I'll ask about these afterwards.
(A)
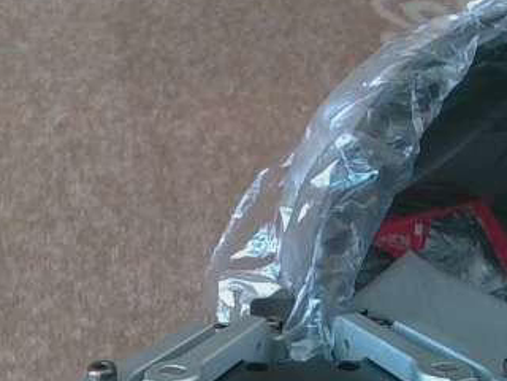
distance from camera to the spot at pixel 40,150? 49.9 centimetres
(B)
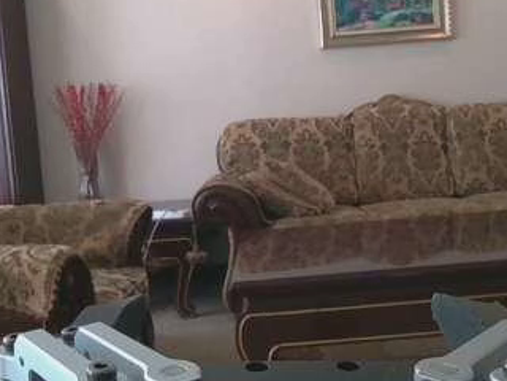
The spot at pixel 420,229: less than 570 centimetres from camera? yes
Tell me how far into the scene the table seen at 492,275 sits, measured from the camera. 173.5 centimetres
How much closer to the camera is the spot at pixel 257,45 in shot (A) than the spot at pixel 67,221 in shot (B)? 185.5 centimetres
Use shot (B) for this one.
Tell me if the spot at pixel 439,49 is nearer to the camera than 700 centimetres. yes
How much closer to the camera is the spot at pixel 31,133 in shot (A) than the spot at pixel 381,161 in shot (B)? 303.3 centimetres
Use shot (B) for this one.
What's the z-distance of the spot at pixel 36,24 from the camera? 380.6 centimetres
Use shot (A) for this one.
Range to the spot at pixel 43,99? 51.7 centimetres
